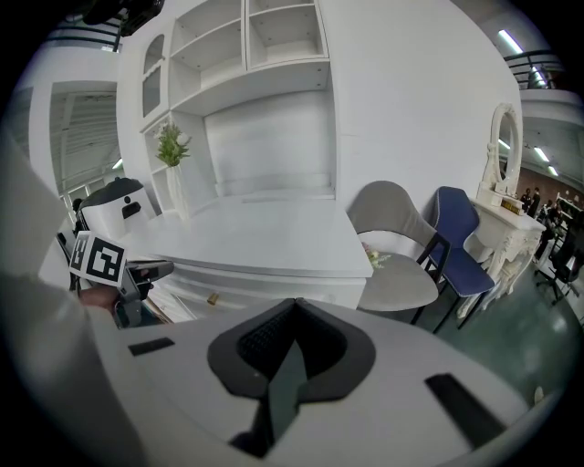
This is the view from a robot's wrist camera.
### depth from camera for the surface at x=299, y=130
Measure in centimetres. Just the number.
59.4

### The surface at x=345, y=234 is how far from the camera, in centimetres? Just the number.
28.9

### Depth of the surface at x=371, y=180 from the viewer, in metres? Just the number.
0.664

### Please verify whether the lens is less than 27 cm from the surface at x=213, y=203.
no

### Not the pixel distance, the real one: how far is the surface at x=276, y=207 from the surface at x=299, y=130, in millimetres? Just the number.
441

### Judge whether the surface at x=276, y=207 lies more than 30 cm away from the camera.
yes

